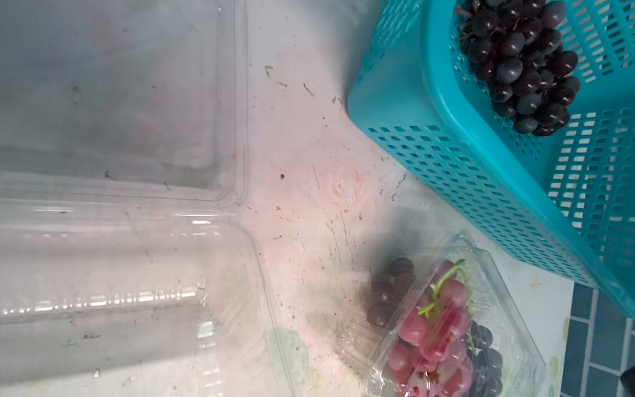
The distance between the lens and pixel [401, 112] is 0.18 m.
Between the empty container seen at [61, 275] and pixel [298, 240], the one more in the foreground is the empty container seen at [61, 275].
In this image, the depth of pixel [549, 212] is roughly 0.18 m.
